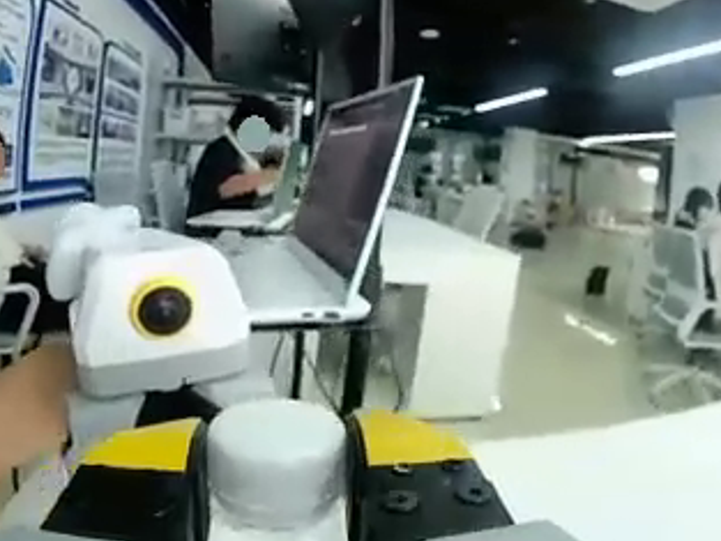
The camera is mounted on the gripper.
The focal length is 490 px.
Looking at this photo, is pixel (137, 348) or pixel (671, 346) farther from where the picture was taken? pixel (671, 346)
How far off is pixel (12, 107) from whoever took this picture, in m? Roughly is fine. 1.8 m
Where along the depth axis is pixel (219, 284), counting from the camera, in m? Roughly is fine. 0.2 m
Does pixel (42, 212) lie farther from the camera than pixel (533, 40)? no
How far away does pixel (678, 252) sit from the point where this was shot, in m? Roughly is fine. 2.8 m
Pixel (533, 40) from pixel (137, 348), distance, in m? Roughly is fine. 5.0 m
